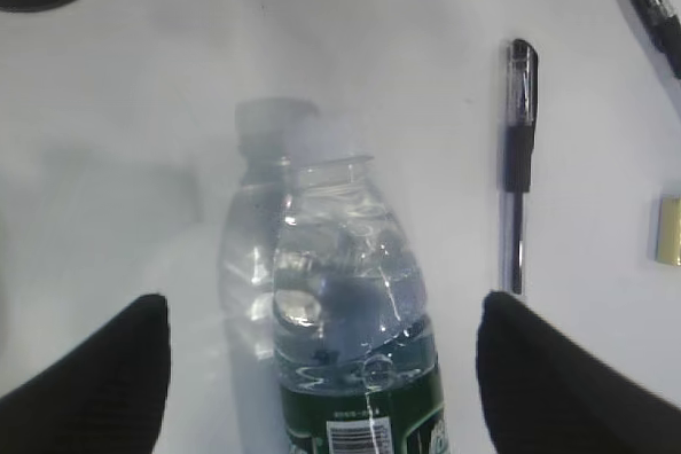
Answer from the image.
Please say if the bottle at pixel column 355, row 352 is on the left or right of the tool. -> right
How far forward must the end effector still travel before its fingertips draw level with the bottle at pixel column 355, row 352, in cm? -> around 5.8 cm
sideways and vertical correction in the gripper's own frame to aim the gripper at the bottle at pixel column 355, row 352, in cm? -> right 1.1 cm, down 4.9 cm
